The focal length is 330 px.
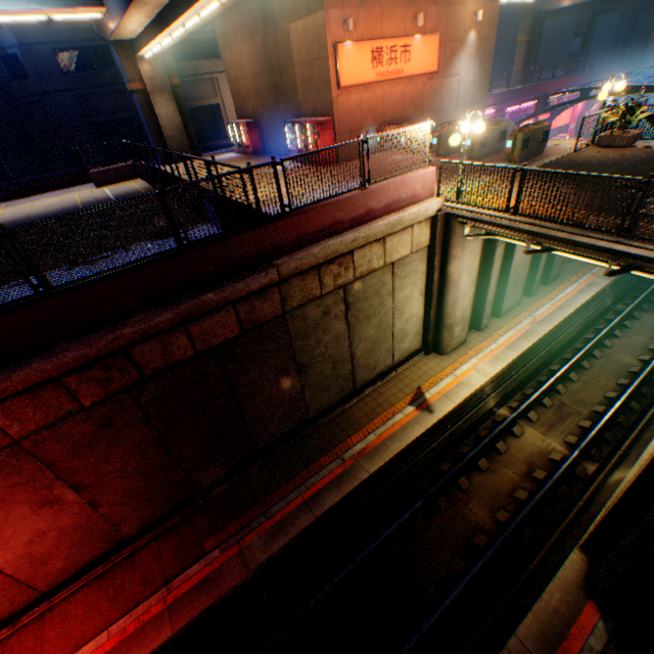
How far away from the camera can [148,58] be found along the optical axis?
20875mm

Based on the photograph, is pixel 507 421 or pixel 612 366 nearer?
pixel 507 421

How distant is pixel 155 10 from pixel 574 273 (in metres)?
23.4

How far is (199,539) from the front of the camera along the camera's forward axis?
9.10 metres

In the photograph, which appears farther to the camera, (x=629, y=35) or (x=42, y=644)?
(x=629, y=35)

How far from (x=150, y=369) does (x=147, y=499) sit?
4.13 metres

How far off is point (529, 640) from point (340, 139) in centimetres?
1893

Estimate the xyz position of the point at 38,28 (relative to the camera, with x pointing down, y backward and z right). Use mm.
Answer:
(-22766, -24906, -21988)

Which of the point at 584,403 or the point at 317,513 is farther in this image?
the point at 584,403

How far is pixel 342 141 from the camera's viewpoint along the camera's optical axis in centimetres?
1655

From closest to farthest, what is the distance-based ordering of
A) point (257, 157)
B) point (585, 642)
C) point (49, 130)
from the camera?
point (585, 642)
point (257, 157)
point (49, 130)

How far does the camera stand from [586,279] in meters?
16.8

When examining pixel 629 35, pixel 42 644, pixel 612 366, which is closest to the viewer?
pixel 42 644

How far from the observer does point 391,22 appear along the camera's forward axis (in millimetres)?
15398

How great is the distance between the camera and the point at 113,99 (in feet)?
96.5

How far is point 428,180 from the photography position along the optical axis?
10.0 m

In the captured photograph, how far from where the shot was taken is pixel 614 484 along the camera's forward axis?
372 inches

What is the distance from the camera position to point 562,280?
55.6ft

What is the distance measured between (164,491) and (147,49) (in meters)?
23.1

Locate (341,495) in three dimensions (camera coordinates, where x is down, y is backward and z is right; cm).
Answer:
(492, -956, 43)

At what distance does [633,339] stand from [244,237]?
1744 centimetres

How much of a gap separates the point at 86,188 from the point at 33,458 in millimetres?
20257

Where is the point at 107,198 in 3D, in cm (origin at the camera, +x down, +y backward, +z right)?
(-674, -1719, -1152)
